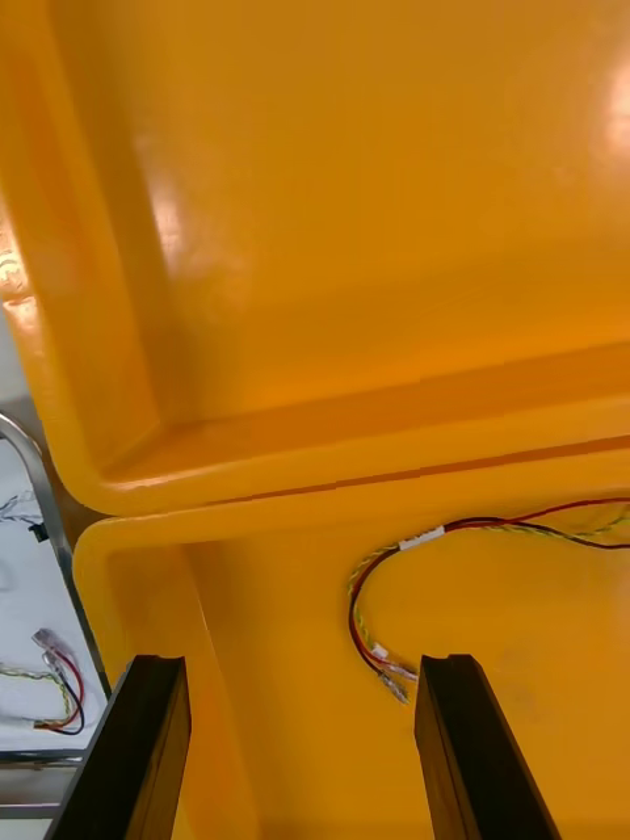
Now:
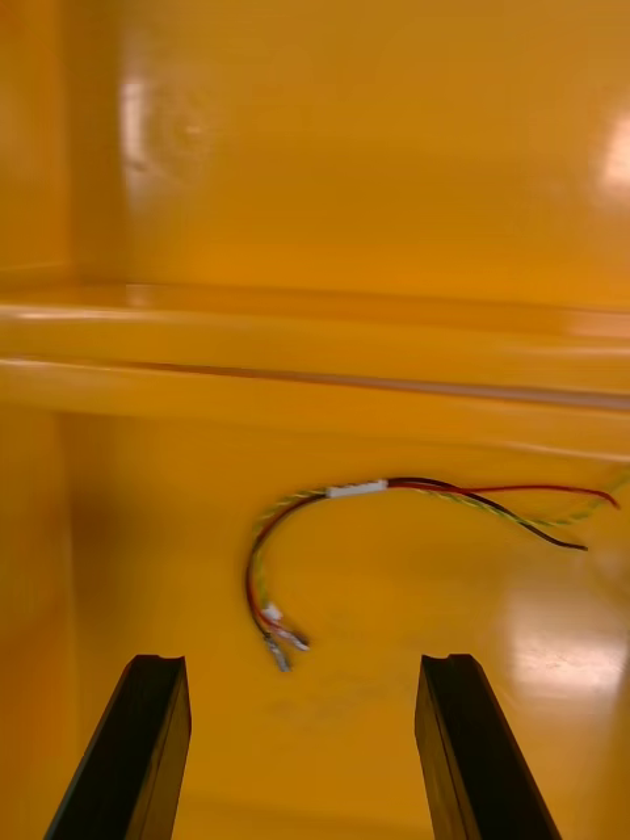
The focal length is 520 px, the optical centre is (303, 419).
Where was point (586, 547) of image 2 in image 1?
out of view
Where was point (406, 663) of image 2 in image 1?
[504, 674]
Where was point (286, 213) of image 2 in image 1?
[311, 344]
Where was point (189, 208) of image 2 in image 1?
[238, 358]
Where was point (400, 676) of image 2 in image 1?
[502, 686]
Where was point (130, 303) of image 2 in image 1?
[218, 456]
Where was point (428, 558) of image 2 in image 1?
[497, 582]
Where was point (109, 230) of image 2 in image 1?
[184, 389]
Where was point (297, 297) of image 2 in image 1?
[335, 407]
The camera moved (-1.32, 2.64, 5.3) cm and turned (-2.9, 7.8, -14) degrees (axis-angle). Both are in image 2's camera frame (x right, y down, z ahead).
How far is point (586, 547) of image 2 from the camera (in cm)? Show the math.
In image 1: out of view, so can't triangulate
Depth: about 22.1 cm
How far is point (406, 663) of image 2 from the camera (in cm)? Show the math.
In image 1: (504, 674)
Lens distortion: small
With the camera's turn undone = (504, 674) rotated by (2.9, -7.8, 14) degrees = (364, 665)
Parallax in x = 364 - 406 = -42 px
Pixels from centre = 364 - 303 = 61 px
Depth = (focal length * move right - pixels from centre * move ahead) / parallax = (520 * (-1.32) - 61 * 5.3) / (-42) = (-686.4 - 323.3) / (-42) = -1009.7 / (-42) = 24.0 cm
